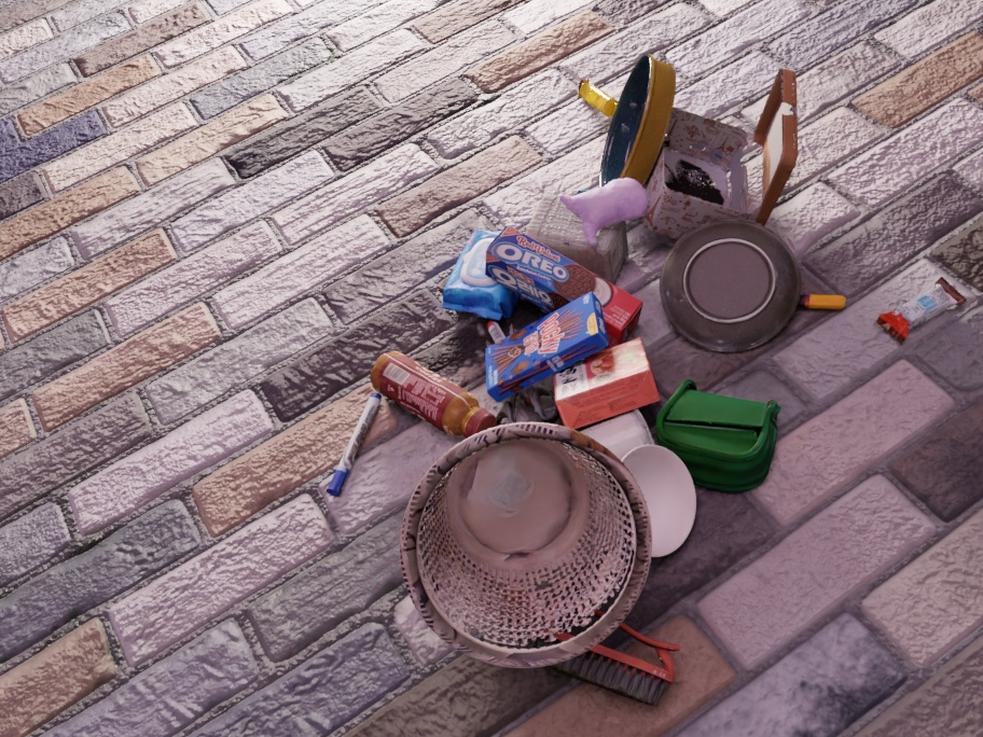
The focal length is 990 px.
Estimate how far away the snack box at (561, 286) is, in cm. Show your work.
Opposite edges: (488, 244), (636, 327)
True size: about 21.5 cm
Size in pixels = sqrt((636 - 488)^2 + (327 - 244)^2) = 170 px
Depth = focal length * true size / size in pixels = 990 * 21.5 / 170 = 125.2 cm
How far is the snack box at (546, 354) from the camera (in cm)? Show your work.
Opposite edges: (485, 378), (603, 317)
True size: about 15.9 cm
Size in pixels = sqrt((603 - 485)^2 + (378 - 317)^2) = 133 px
Depth = focal length * true size / size in pixels = 990 * 15.9 / 133 = 118.4 cm
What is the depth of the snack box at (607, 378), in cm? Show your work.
Opposite edges: (555, 402), (650, 370)
True size: about 11.8 cm
Size in pixels = sqrt((650 - 555)^2 + (402 - 370)^2) = 100 px
Depth = focal length * true size / size in pixels = 990 * 11.8 / 100 = 116.8 cm
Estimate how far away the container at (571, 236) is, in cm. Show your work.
Opposite edges: (537, 206), (626, 257)
True size: about 13.6 cm
Size in pixels = sqrt((626 - 537)^2 + (257 - 206)^2) = 103 px
Depth = focal length * true size / size in pixels = 990 * 13.6 / 103 = 130.7 cm
